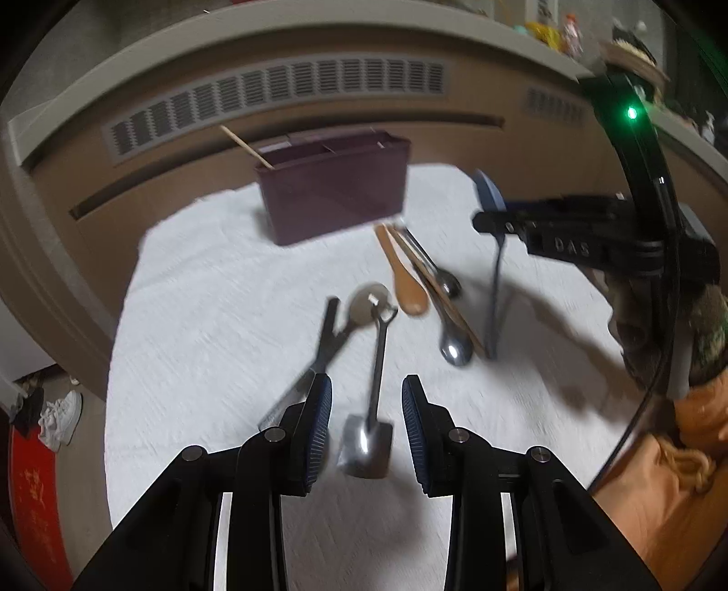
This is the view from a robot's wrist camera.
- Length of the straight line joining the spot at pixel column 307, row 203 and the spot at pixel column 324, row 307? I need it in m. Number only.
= 0.123
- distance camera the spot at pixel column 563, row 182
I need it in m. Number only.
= 0.624
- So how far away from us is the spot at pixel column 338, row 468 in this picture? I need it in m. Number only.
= 0.170
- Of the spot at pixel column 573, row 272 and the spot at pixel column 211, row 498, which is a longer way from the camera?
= spot at pixel column 573, row 272
